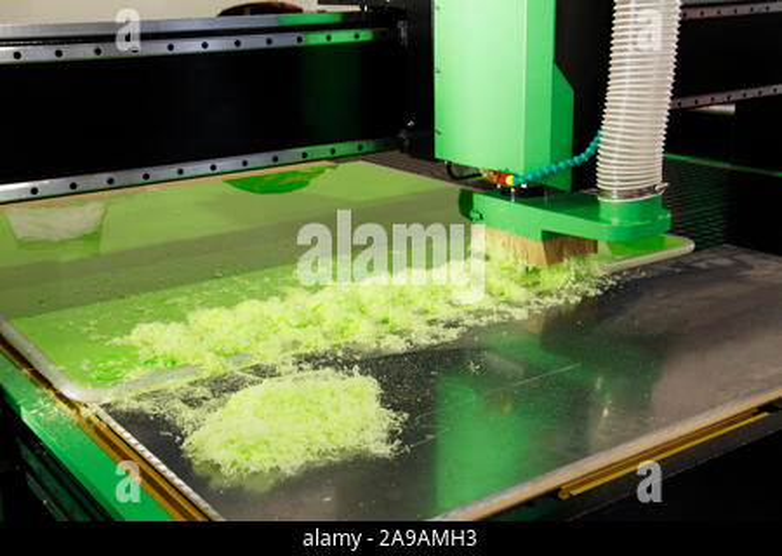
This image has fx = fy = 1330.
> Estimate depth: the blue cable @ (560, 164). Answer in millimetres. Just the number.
2009
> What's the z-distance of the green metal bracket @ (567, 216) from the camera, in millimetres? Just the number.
2014
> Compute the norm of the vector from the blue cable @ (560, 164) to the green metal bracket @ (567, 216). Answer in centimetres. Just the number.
8.0
